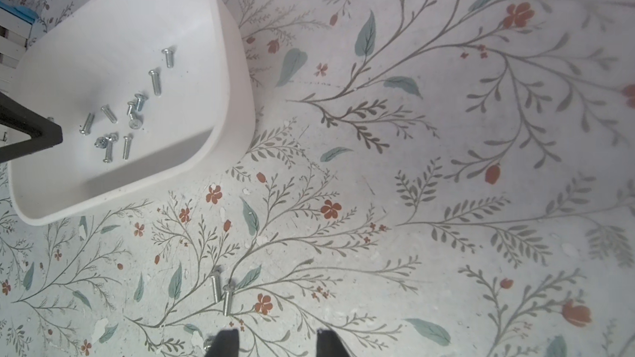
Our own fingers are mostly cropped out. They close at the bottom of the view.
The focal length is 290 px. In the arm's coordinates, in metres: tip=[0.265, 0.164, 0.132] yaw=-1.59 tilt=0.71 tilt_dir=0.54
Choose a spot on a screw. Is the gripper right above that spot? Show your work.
Screw: at (154, 72)
Going straight down, the gripper lands at: (347, 281)
Gap right in the picture ~ -0.184 m
Gap up in the picture ~ 0.175 m
Picture right, in the arm's axes = (cos(yaw), sin(yaw)) = (cos(-1.59), sin(-1.59)) = (-0.019, -1.000)
Picture up, in the arm's axes = (-sin(yaw), cos(yaw)) = (1.000, -0.019)
Move = gap right * picture right + gap up * picture up = -0.184 * (-0.019, -1.000) + 0.175 * (1.000, -0.019) = (0.178, 0.181) m
Goal = tip + move = (0.265, 0.164) + (0.178, 0.181) = (0.443, 0.345) m
Length of the move = sqrt(0.178**2 + 0.181**2) = 0.254 m
Lined up (within 0.02 m)? 0.254 >= 0.02, so no
